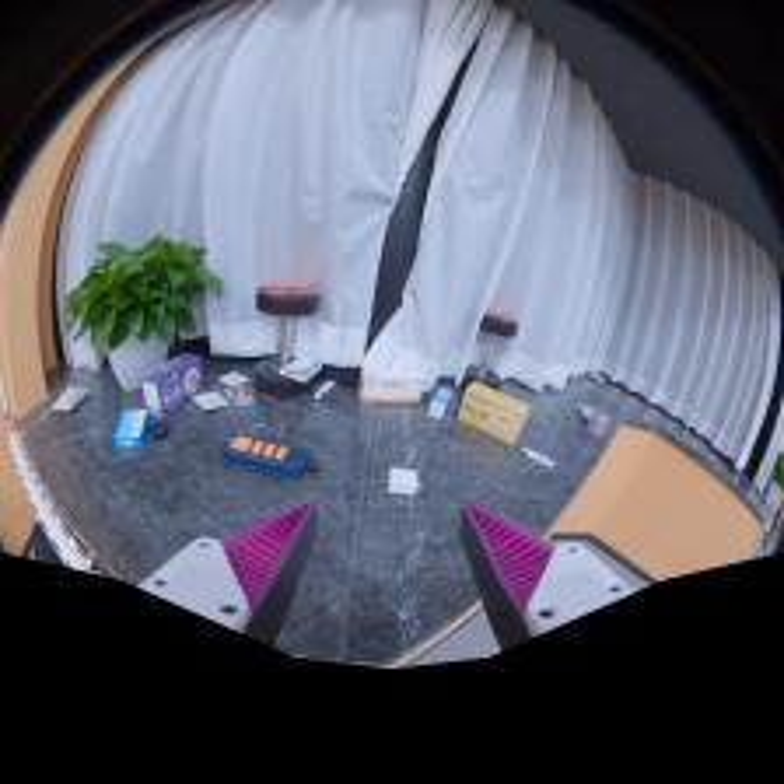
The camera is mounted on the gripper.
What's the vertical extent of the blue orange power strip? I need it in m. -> 0.035
